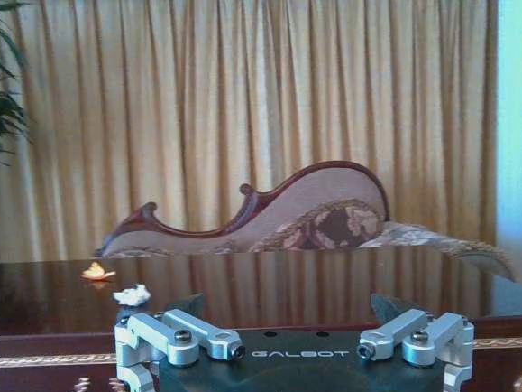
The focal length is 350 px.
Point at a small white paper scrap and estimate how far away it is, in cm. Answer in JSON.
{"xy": [135, 295], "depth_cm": 50.7}
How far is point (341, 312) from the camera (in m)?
0.459
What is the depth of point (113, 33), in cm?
244.8
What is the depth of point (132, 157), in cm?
253.9
